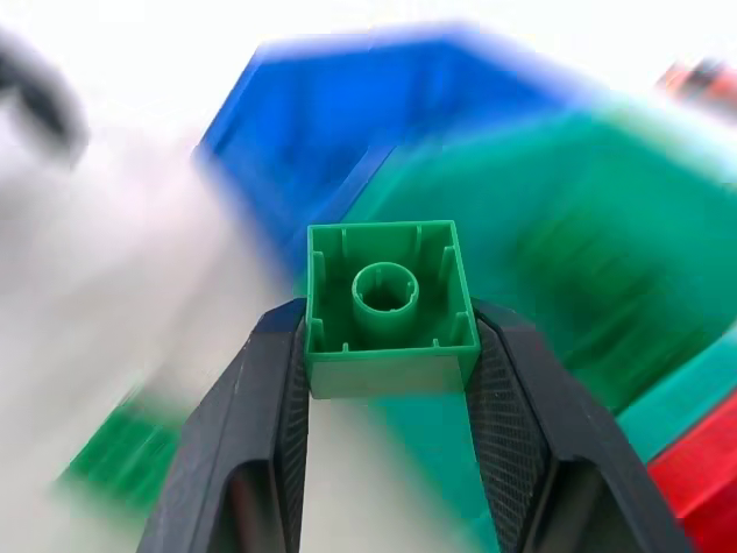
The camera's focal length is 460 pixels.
Identify the one closer to the camera: the surface at [510, 502] or the surface at [313, 104].
the surface at [510, 502]
Is the surface at [622, 317] nearer to the camera than the surface at [497, 449], or the other way round?
the surface at [497, 449]
From where the camera is, is the surface at [270, 394] the more distant one compared to the surface at [392, 229]?
nope
Looking at this photo, what's the depth of the surface at [260, 112]? Report lengths in cm. A rough figure will do. Say it as you would aloud.
twenty-five centimetres
Please give distance of the surface at [260, 112] from the surface at [497, 449]. Report lengths in cm. A rough figure will do. Say it as you would aloud.
twenty-three centimetres
Find the real distance, not the image one, between the surface at [313, 104] and the surface at [270, 394]. Report lengths in cm. A rough figure will do. Say it as you would aloud.
twenty-four centimetres
